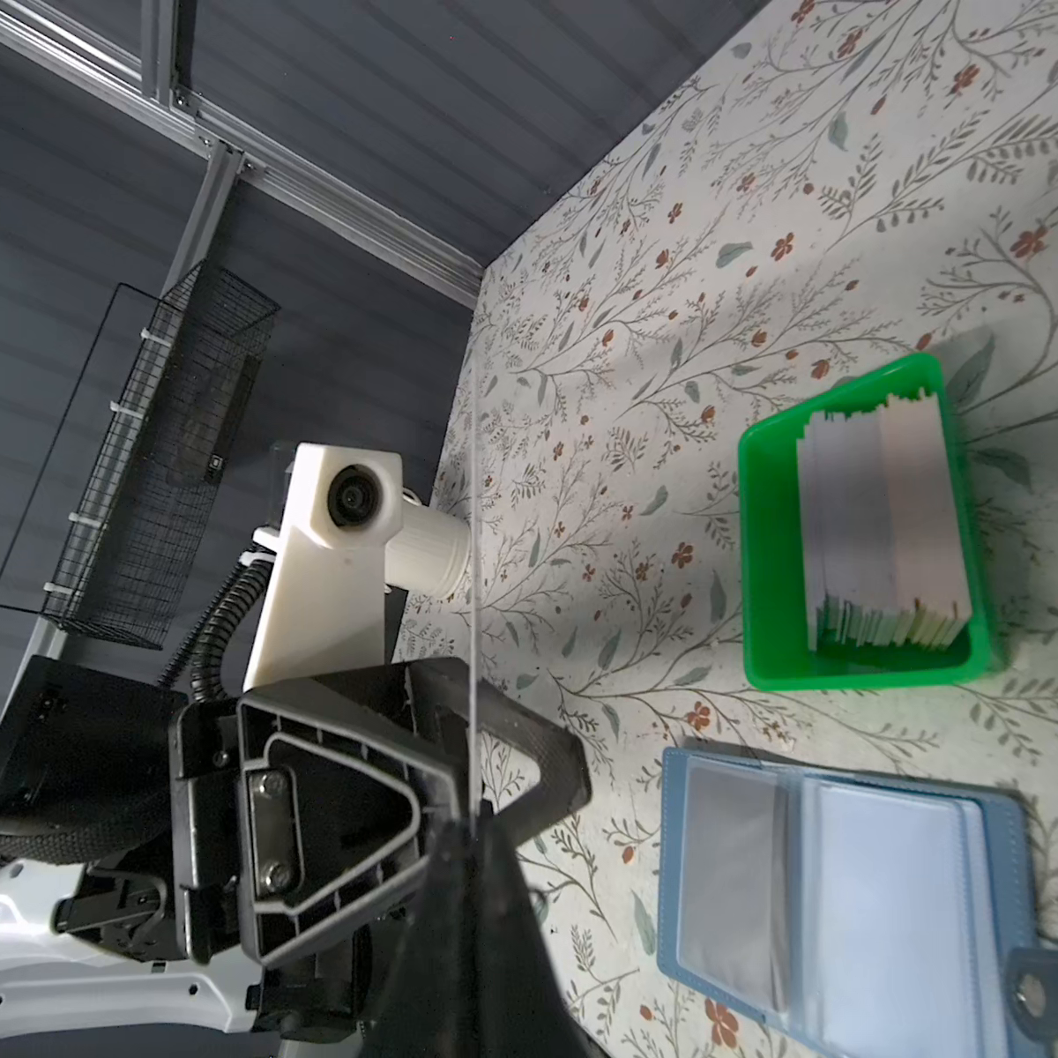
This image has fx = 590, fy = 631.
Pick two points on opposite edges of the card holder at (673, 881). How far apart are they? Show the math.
Physical size ≈ 15.7 cm
Opposite edges: (660, 889), (1044, 941)
Size in the image = sqrt((1044 - 660)^2 + (941 - 889)^2) = 388 px
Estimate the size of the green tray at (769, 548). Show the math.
Physical size ≈ 13.1 cm
Opposite edges: (824, 392), (879, 689)
Size in the image = sqrt((879 - 824)^2 + (689 - 392)^2) = 302 px
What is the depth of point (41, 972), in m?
0.36
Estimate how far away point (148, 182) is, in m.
0.73
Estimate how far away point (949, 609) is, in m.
0.21
